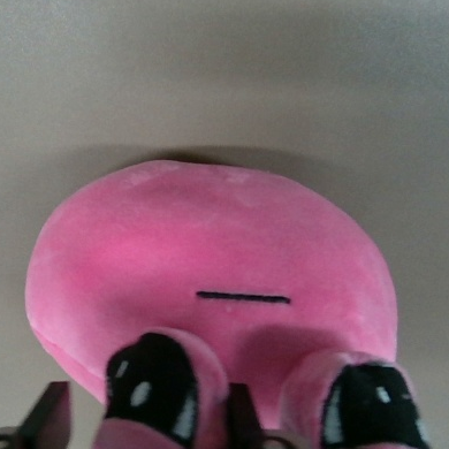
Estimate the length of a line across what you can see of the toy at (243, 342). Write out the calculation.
Real size ≈ 14.4 cm
Edges: (82, 385), (395, 302)
Apparent size = √((395 − 82)² + (385 − 302)²) = 324 px
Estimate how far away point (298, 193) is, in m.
0.20
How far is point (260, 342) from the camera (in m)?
0.17
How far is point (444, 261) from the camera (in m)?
0.31
